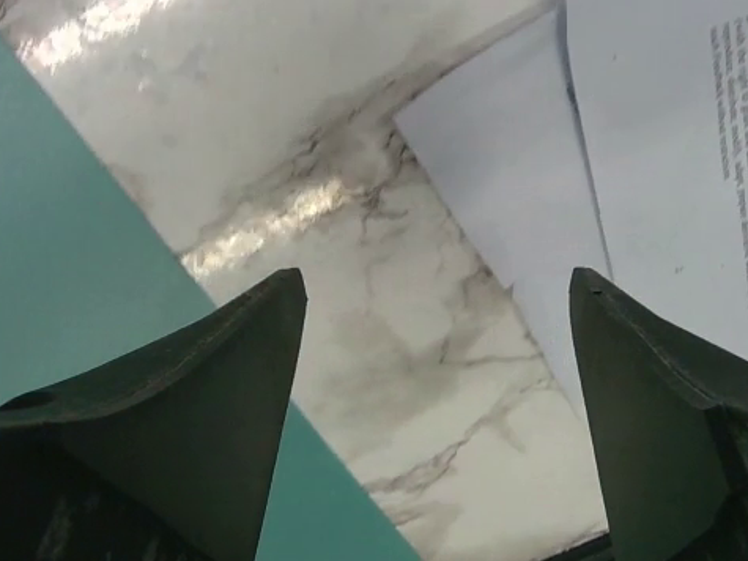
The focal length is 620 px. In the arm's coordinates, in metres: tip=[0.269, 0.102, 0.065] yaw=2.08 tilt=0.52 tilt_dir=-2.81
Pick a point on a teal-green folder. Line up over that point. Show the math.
Teal-green folder: at (65, 279)
Spot straight below the gripper: (423, 209)
Gap right in the picture ≈ -0.113 m
Gap up in the picture ≈ -0.017 m
Picture right, in the arm's axes = (cos(yaw), sin(yaw)) = (cos(2.08), sin(2.08)) = (-0.487, 0.873)
Picture up, in the arm's axes = (-sin(yaw), cos(yaw)) = (-0.873, -0.487)
Move = gap right × picture right + gap up × picture up = -0.113 × (-0.487, 0.873) + (-0.017) × (-0.873, -0.487) = (0.070, -0.090) m
New position = tip + move = (0.269, 0.102) + (0.070, -0.090) = (0.339, 0.012) m
Length of the move = √(0.070² + (-0.090)²) = 0.114 m
Already lined up (within 0.02 m)? 0.114 ≥ 0.02, so no
